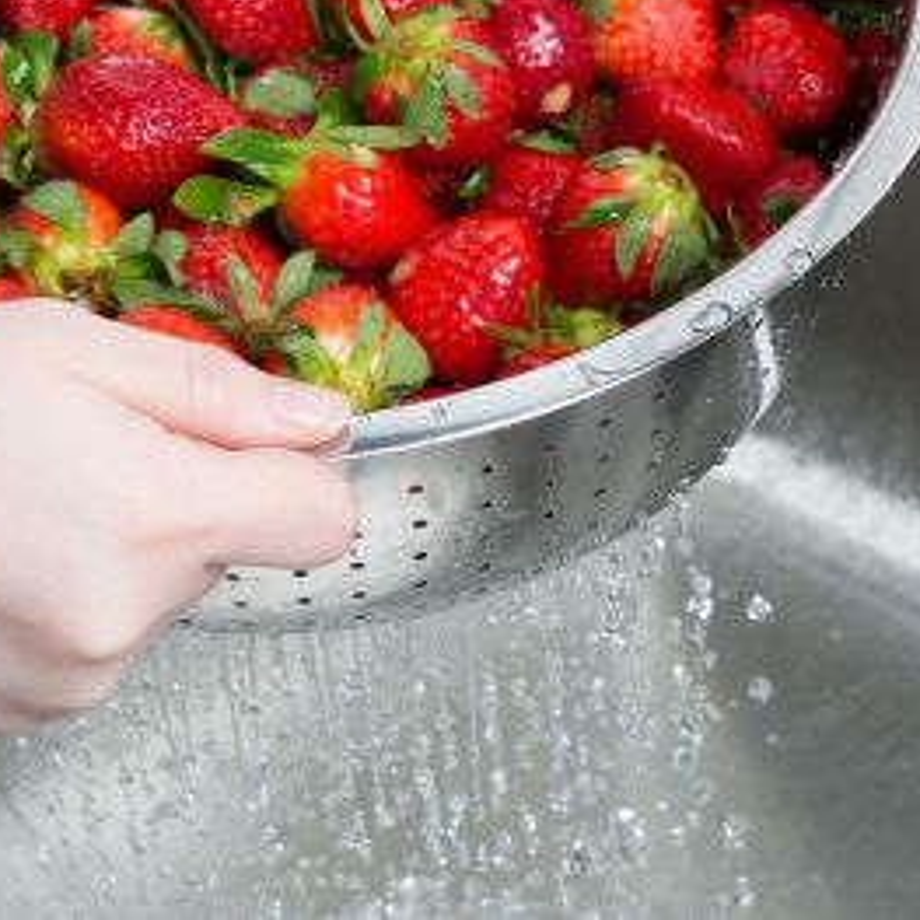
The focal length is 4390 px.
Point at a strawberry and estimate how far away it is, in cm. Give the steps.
Location: (320, 190)
Endpoints: (190, 180), (432, 211)
Span in pixels = √((432 − 190)² + (211 − 180)²) = 244 px
True span ≈ 4.9 cm
Depth = focal length × true span ÷ span in pixels = 4390 × 4.9 ÷ 244 = 88.2 cm
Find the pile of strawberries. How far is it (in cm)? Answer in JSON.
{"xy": [320, 43], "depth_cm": 93.3}
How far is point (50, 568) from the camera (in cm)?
77.2
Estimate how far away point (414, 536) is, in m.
0.830
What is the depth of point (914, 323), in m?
1.130
